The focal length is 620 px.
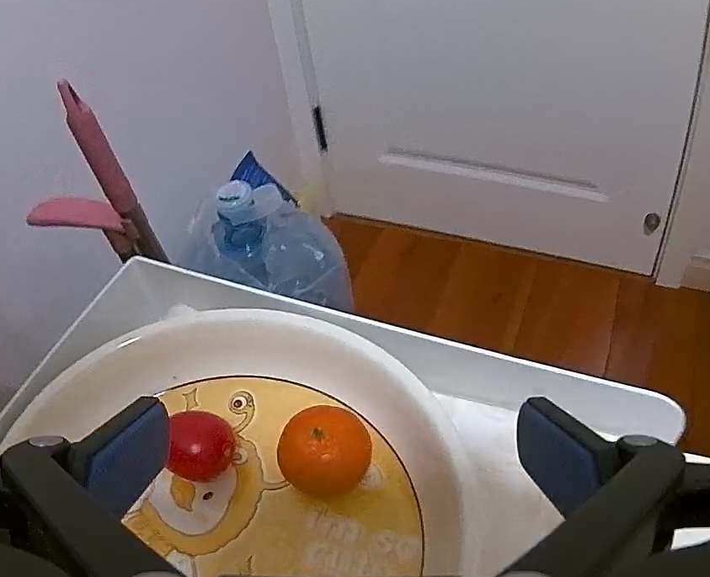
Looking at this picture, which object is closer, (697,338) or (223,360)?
(223,360)

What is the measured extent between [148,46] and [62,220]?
1.754 ft

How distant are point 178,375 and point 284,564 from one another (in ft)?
0.342

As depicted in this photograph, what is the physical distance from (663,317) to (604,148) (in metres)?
0.383

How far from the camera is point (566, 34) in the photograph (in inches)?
38.14

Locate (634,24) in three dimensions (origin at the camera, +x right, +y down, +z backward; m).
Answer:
(0.466, -0.431, -0.900)

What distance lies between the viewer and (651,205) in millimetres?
1146

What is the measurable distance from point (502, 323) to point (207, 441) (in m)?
1.077

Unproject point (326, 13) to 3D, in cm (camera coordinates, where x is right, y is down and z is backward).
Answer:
(-5.3, -52.9, -113.2)

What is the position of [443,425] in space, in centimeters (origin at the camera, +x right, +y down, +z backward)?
(3.3, 5.2, -23.2)

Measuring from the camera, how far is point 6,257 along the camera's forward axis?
73.9cm

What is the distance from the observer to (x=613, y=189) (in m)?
1.157

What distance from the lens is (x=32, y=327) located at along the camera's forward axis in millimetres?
813

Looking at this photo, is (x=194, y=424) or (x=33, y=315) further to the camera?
(x=33, y=315)

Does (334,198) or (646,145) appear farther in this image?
(334,198)

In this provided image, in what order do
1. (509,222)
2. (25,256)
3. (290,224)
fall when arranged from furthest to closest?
1. (509,222)
2. (290,224)
3. (25,256)

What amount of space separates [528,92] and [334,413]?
0.991 metres

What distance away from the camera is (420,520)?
234 millimetres

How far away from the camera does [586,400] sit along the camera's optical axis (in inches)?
9.50

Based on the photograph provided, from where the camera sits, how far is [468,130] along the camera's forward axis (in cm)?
120.6

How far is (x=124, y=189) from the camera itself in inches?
17.80

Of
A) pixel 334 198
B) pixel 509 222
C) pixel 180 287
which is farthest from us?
pixel 334 198

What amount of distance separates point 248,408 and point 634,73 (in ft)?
3.173
